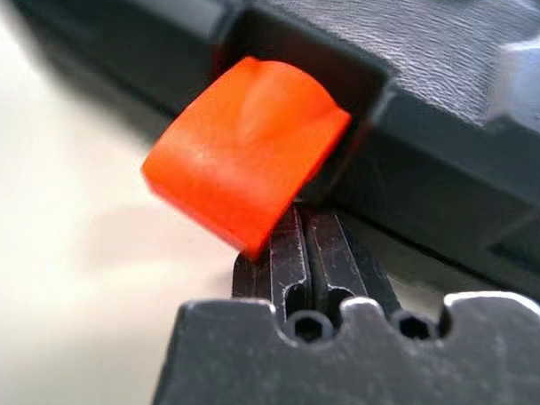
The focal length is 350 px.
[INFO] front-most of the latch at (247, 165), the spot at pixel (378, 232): The latch at (247, 165).
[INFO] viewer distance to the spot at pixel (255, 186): 2.7 inches.
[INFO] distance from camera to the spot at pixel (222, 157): 2.7 inches.
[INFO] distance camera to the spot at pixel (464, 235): 3.2 inches.
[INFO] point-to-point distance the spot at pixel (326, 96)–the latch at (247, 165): 1.0 inches.
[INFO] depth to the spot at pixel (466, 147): 2.8 inches.
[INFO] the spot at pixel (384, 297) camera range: 2.4 inches.
